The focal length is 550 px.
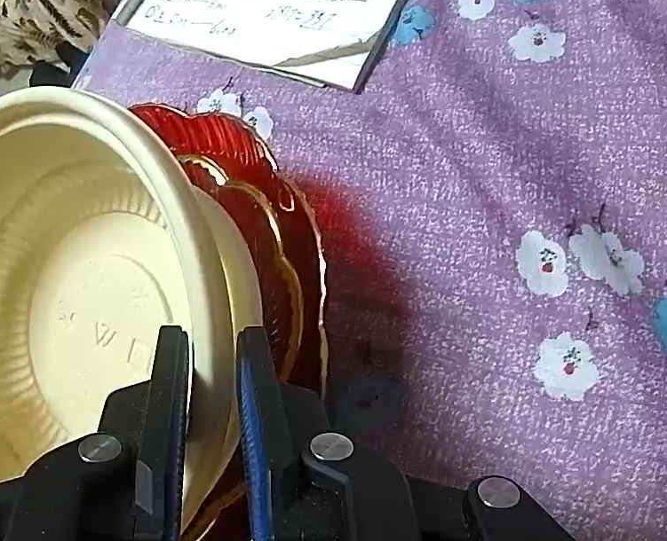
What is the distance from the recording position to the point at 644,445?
0.126 metres

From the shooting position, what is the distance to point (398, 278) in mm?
174

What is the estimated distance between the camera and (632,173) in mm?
152

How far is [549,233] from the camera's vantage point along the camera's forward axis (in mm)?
156

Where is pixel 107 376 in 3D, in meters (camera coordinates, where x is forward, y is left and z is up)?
(0.158, 0.069, -0.034)

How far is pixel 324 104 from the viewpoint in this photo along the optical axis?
0.210m

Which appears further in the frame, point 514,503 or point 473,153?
point 473,153

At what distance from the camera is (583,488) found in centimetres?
13.0

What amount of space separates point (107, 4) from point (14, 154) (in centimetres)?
147.2

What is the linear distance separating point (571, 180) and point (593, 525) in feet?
0.330

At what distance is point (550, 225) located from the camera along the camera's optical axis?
0.157 meters

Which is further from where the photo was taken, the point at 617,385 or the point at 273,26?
the point at 273,26

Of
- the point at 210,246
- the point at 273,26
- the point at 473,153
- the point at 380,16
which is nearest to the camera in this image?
the point at 210,246

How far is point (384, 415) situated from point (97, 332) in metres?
0.093

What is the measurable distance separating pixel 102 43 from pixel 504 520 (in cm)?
33.4

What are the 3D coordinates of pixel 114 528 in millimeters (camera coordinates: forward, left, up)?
(66, 28, -37)

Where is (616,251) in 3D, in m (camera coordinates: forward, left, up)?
(0.147, -0.085, 0.003)

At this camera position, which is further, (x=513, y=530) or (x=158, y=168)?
(x=158, y=168)

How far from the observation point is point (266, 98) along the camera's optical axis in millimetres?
224

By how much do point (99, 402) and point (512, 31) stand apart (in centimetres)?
19.5

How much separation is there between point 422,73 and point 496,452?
134 mm

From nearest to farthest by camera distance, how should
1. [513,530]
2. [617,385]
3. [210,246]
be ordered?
1. [513,530]
2. [210,246]
3. [617,385]

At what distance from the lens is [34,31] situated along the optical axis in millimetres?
1568
